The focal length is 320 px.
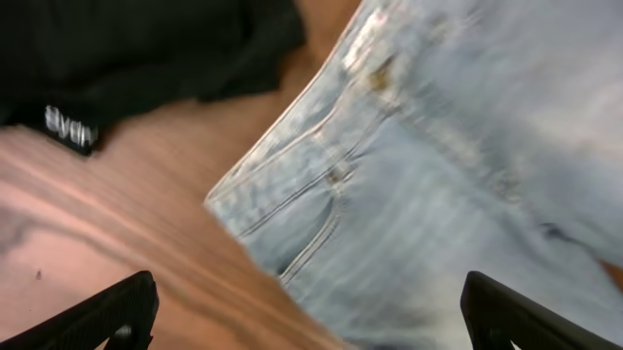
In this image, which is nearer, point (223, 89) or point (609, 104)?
point (223, 89)

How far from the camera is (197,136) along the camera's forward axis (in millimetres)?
259

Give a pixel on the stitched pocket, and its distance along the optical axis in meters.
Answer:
[303,219], 0.287 meters

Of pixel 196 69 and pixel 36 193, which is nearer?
pixel 196 69

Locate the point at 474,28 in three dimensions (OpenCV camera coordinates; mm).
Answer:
(149, -135, 286)

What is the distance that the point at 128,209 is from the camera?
0.259 metres

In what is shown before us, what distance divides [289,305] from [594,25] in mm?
402

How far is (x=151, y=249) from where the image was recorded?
0.878 ft

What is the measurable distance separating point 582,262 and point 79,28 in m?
0.487

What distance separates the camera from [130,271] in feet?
0.879

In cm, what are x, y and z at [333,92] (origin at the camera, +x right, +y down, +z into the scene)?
(1.8, -7.2, 27.3)

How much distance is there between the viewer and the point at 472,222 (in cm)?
31.8

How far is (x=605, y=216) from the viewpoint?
0.326m

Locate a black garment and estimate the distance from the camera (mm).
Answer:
[146, 49], 189 mm

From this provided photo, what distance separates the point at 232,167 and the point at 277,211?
5.5cm

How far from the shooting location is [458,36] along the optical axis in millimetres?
285

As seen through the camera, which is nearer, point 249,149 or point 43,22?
point 43,22

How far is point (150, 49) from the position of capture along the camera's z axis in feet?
0.626
